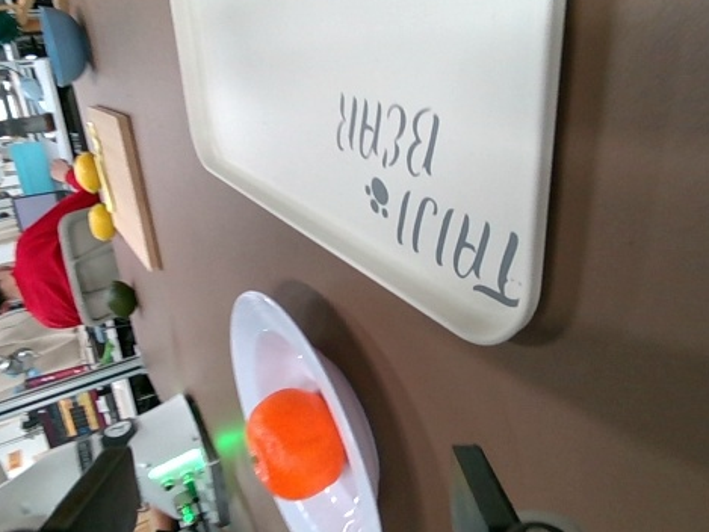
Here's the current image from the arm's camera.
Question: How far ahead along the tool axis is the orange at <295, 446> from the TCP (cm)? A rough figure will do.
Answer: approx. 20 centimetres

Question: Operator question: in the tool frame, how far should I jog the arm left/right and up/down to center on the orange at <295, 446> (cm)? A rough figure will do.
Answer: left by 1 centimetre / down by 9 centimetres

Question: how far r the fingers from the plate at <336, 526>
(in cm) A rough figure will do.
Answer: approx. 29 centimetres

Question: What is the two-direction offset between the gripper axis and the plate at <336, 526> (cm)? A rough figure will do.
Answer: right by 2 centimetres / down by 17 centimetres

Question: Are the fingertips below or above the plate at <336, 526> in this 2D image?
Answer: above

